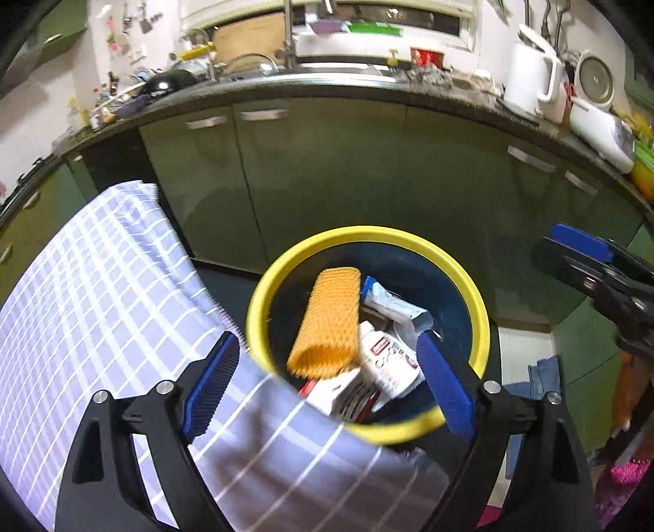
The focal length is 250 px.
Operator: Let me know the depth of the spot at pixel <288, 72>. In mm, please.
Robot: Its depth is about 632 mm.
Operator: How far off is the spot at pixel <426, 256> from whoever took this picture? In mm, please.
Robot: Estimated at 276 mm.
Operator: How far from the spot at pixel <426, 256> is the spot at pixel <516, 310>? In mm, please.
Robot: Approximately 811 mm.
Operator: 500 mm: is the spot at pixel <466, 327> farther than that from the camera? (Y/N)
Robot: N
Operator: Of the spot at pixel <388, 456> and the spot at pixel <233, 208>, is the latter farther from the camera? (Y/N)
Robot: Y
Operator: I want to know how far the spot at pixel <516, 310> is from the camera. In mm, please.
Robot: About 759 mm from the camera.
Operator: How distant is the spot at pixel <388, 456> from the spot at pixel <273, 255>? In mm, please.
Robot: roughly 818 mm
